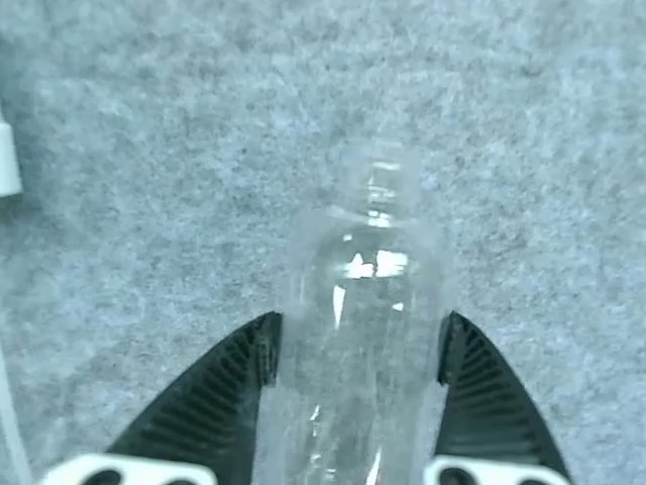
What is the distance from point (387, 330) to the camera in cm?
14.7

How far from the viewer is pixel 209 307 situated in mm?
146

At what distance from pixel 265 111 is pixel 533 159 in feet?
0.264

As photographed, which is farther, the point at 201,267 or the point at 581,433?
the point at 581,433

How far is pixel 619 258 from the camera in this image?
0.484ft

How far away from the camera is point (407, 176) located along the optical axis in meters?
0.137

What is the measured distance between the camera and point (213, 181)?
0.135 m

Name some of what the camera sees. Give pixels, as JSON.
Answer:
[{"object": "clear bottle", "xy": [368, 263]}]

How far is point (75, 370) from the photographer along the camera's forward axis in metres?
0.150

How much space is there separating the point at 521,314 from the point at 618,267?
0.034 m

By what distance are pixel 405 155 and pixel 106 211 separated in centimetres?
9.0

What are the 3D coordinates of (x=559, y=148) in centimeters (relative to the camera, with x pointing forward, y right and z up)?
(13.6, 6.7, 2.8)

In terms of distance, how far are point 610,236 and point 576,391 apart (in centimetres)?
5.6

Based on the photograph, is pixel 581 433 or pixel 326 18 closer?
pixel 326 18

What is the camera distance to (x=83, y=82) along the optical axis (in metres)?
0.126

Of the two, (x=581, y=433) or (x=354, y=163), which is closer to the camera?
(x=354, y=163)

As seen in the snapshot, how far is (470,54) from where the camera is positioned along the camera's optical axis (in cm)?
12.8

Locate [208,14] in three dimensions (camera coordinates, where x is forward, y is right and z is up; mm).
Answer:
(122, -34, 61)
